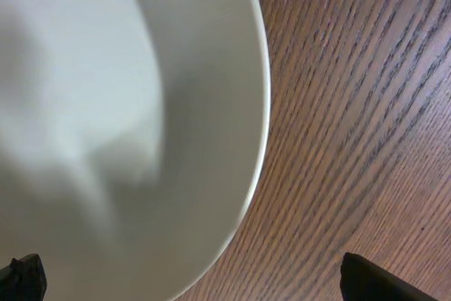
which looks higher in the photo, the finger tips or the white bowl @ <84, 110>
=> the white bowl @ <84, 110>
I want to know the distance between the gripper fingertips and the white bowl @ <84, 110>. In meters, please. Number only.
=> 0.10
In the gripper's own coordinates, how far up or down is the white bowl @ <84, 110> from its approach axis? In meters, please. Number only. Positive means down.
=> -0.03
